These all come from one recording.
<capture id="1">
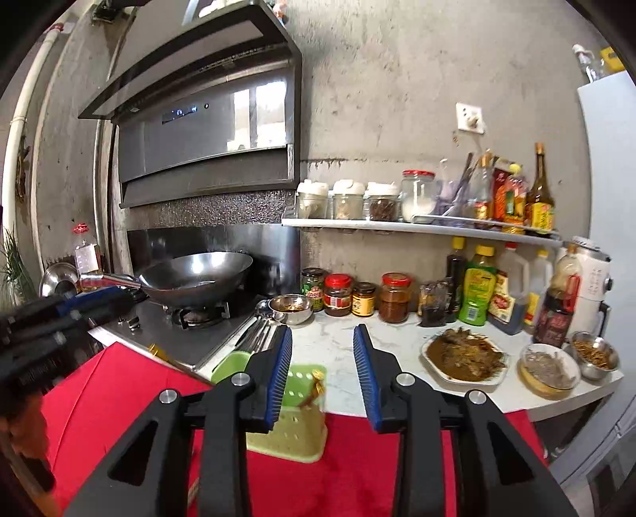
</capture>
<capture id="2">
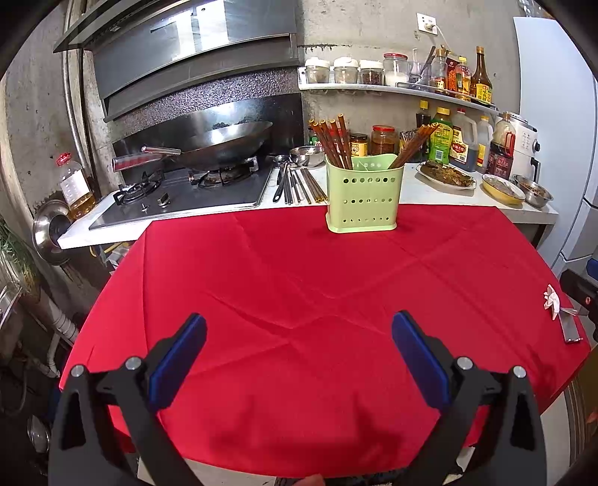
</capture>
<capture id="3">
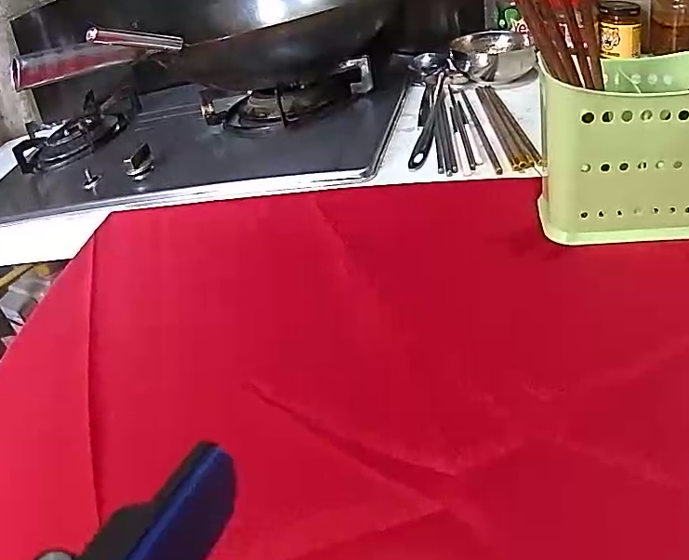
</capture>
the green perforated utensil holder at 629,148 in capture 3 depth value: 36.2 centimeters
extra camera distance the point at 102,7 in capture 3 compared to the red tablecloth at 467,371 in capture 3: 58.7 centimeters
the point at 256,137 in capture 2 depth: 58.0 centimeters
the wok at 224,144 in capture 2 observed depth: 52.0 centimeters
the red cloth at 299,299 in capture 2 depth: 32.3 centimeters
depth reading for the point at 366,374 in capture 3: 36.1 centimeters
